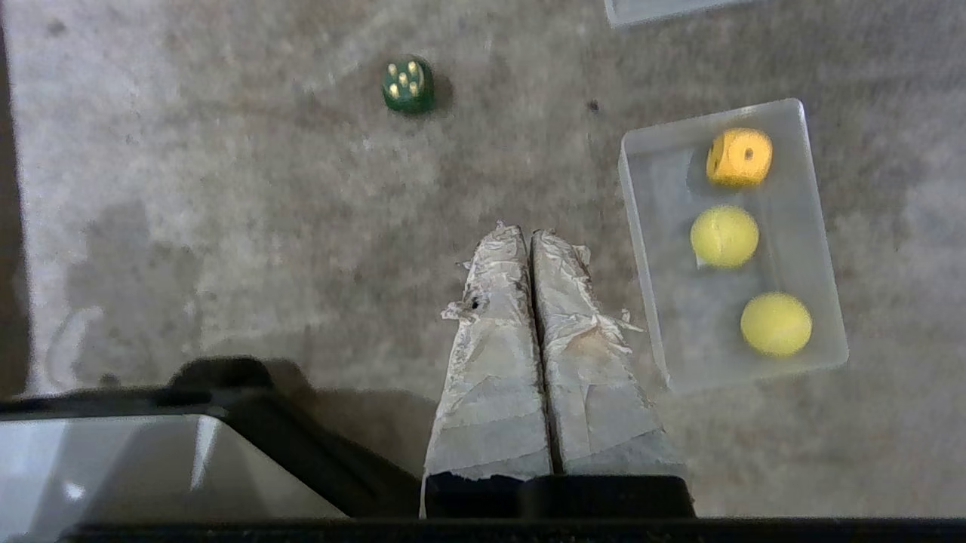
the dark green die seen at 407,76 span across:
5.6 centimeters
